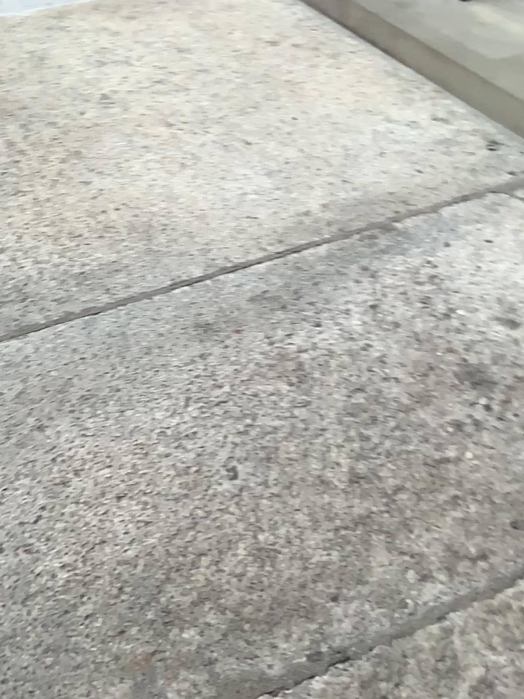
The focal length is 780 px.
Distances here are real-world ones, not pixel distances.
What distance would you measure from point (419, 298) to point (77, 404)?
968 millimetres

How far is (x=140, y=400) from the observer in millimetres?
1870

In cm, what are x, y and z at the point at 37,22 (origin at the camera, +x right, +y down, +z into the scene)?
(-112, -163, 378)

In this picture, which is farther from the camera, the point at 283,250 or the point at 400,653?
the point at 283,250

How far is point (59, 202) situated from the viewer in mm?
2517

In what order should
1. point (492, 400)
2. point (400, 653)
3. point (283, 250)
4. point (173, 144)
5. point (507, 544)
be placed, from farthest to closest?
point (173, 144), point (283, 250), point (492, 400), point (507, 544), point (400, 653)

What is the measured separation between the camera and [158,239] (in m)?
2.36

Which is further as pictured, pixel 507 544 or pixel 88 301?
pixel 88 301

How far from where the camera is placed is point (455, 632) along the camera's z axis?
1.45 metres

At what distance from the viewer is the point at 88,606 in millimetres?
1480

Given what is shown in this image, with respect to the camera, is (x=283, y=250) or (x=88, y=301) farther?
(x=283, y=250)

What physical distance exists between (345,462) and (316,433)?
0.10 metres

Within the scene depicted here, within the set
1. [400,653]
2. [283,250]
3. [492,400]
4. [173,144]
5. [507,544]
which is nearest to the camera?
[400,653]

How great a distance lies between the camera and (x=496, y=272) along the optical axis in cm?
225

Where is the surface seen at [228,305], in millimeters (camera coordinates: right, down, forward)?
(-93, -122, 2136)

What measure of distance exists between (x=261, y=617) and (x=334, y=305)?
36.8 inches

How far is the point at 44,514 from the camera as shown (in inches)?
64.2

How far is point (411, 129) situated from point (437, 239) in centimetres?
70

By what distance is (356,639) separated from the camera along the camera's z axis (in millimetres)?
1440

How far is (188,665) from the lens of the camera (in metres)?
1.40

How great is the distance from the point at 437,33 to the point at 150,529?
250 centimetres

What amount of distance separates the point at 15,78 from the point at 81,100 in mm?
400

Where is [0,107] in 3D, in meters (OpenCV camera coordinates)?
(-1.05, -0.97, 3.04)
